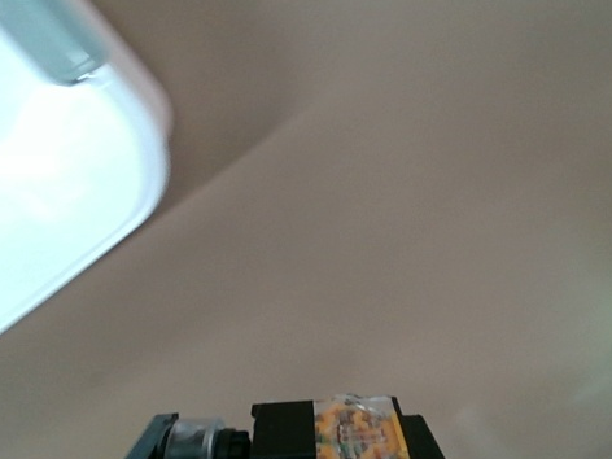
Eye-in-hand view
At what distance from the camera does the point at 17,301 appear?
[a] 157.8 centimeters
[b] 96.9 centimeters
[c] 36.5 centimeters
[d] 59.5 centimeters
c
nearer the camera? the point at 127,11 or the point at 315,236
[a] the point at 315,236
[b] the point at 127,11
b
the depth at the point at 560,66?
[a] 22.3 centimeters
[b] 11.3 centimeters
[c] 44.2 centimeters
c
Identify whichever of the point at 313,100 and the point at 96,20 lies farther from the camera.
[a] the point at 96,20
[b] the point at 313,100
b
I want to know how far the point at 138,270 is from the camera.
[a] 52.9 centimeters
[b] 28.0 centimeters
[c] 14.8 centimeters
a
